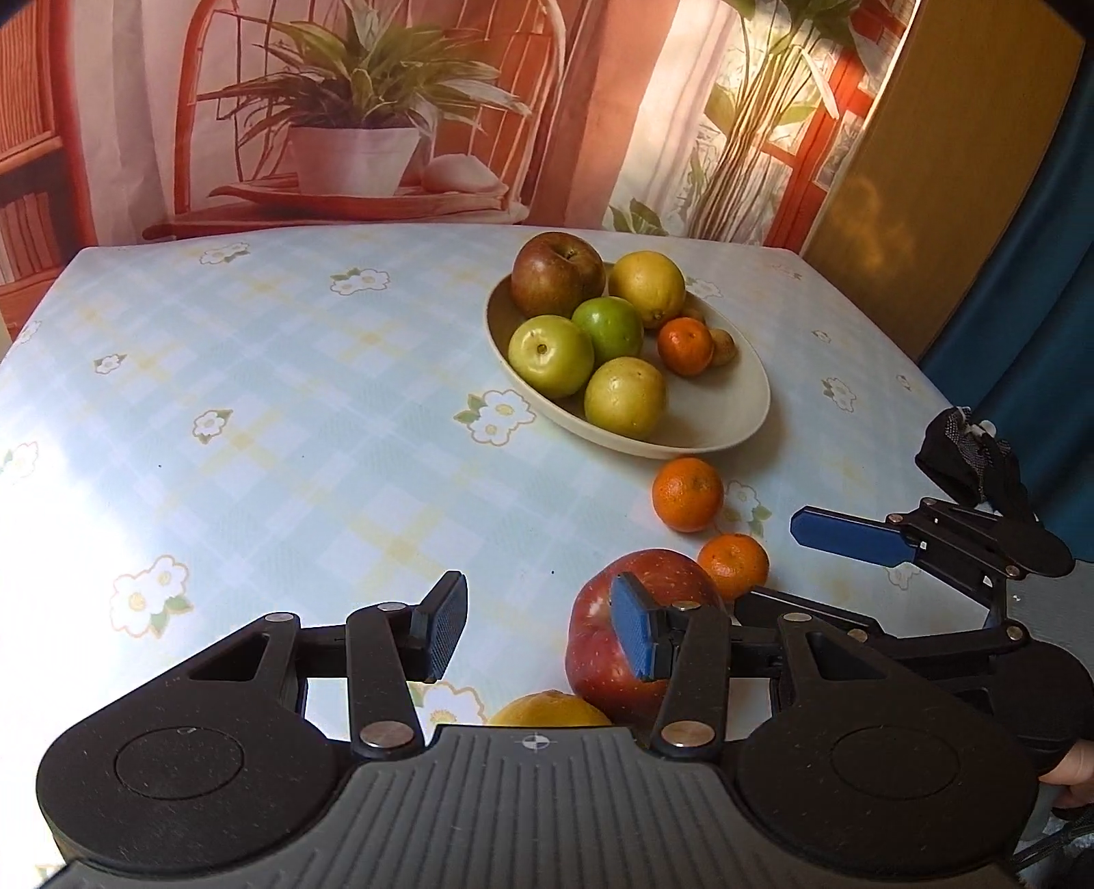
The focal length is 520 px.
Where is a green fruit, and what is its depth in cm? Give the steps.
Position in the image: (548, 347)
Endpoints: (519, 327), (585, 381)
Size in the image = √((585 - 519)² + (381 - 327)²) = 85 px
Physical size ≈ 4.7 cm
Distance = focal length × physical size / size in the image = 520 × 4.7 / 85 = 28.8 cm
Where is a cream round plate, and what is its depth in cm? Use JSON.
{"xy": [716, 409], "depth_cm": 32.3}
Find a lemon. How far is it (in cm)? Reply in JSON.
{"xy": [545, 708], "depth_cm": 14.9}
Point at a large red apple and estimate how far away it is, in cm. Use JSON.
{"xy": [598, 671], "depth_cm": 15.2}
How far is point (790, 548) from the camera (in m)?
0.268
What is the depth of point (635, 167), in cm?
56.5
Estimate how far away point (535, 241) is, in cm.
31.0
